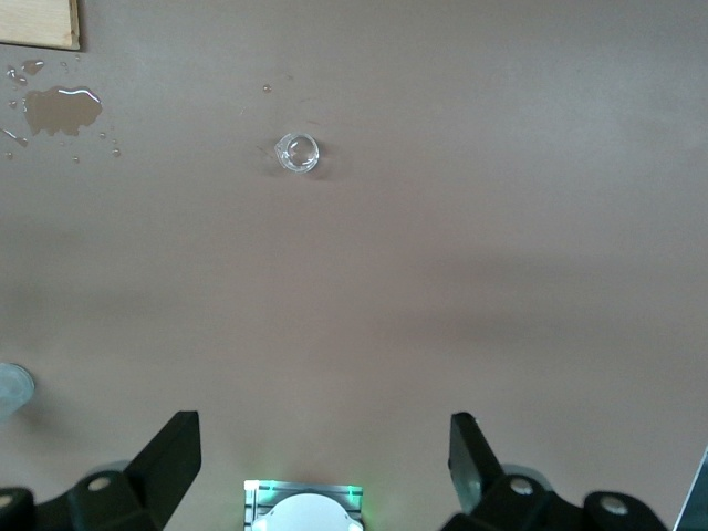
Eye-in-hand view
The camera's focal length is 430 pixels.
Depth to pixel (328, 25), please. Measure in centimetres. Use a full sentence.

The distance from the camera to pixel (328, 25) is 52.5 cm.

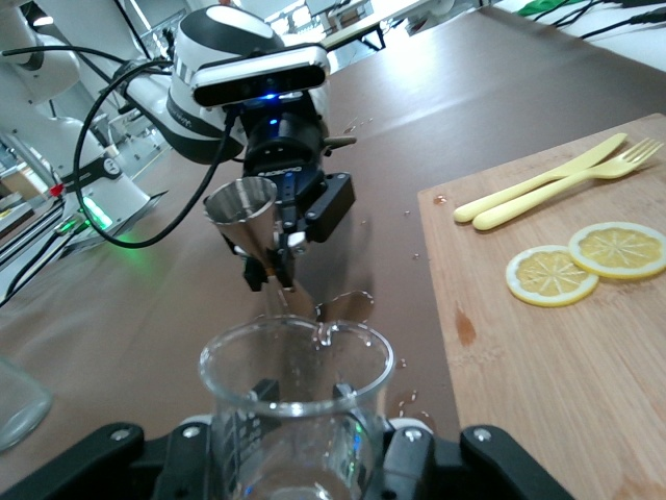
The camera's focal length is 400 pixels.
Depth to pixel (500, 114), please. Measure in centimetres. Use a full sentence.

The distance from the camera to pixel (500, 114) is 57.0 cm.

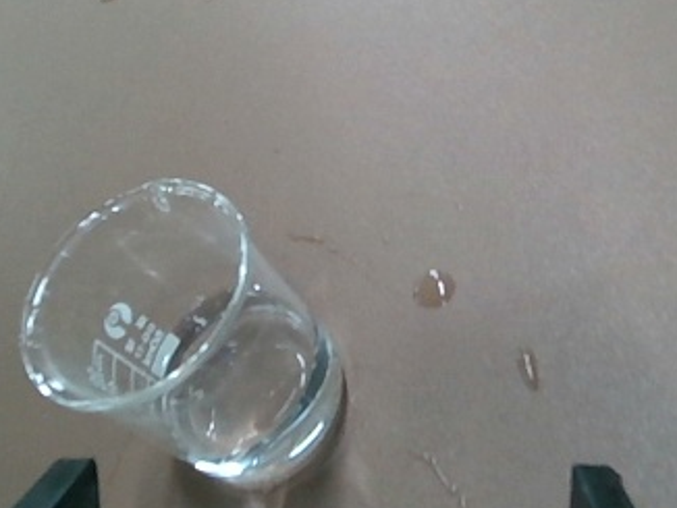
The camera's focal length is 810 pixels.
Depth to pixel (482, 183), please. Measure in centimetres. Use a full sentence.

The distance from the camera to pixel (482, 183) is 21.7 cm.

